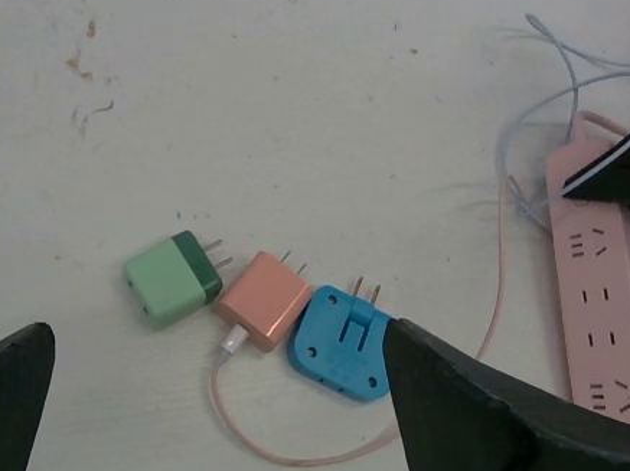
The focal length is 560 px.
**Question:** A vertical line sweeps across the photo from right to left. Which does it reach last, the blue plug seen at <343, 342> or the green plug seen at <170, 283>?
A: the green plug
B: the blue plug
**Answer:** A

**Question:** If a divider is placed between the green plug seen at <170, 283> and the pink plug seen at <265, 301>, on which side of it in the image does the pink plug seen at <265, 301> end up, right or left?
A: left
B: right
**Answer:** B

